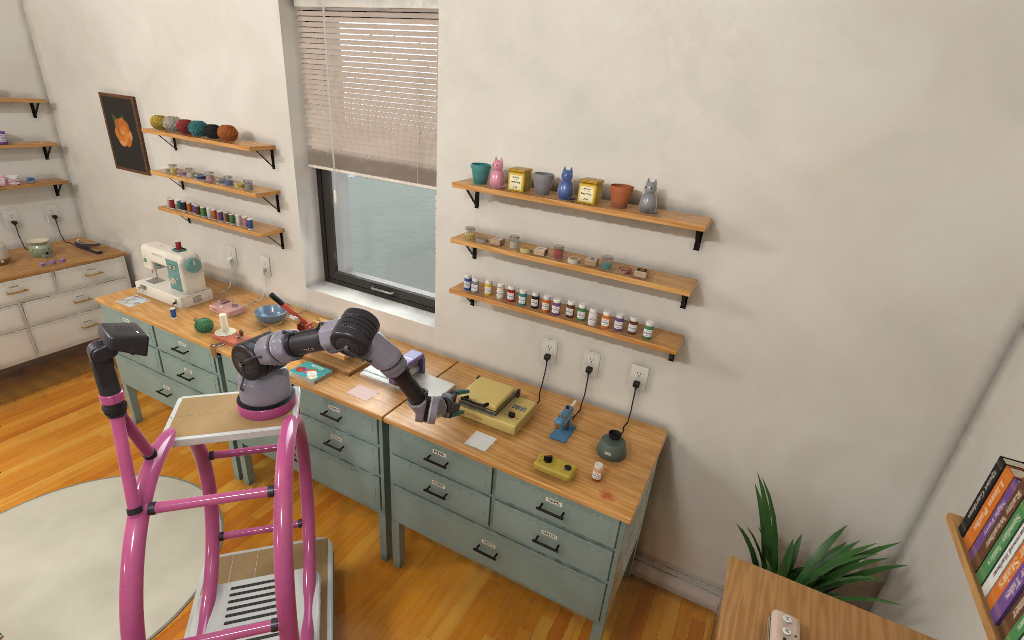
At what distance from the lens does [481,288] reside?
219.3 cm

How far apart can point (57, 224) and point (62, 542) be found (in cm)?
233.3

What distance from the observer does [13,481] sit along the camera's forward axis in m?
2.645

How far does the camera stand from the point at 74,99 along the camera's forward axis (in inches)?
126.95

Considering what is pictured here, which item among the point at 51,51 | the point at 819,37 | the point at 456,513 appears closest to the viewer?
the point at 819,37

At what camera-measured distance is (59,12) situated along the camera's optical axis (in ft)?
9.836

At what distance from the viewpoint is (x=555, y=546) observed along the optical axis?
1822 mm

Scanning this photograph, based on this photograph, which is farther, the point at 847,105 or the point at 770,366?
the point at 770,366

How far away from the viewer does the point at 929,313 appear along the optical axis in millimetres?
1544

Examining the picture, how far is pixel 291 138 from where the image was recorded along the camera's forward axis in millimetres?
2492

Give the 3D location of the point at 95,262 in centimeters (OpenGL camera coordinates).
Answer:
(-270.7, 37.4, -334.6)

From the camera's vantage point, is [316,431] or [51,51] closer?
[316,431]

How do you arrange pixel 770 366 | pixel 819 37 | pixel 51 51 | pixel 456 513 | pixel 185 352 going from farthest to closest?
pixel 51 51
pixel 185 352
pixel 456 513
pixel 770 366
pixel 819 37

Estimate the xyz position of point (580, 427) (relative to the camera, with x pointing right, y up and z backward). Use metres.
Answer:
(0.272, -0.427, -2.047)

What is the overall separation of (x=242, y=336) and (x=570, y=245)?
5.237ft

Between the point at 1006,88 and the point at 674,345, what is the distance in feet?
3.580

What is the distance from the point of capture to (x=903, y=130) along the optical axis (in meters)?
1.429

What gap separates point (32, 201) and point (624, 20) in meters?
3.959

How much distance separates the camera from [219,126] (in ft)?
8.266

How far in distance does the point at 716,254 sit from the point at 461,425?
112.5 centimetres

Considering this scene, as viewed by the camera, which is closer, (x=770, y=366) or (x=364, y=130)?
(x=770, y=366)

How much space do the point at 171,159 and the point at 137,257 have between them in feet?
3.073

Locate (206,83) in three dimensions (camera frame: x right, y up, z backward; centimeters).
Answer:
(-156.3, 121.0, -263.5)
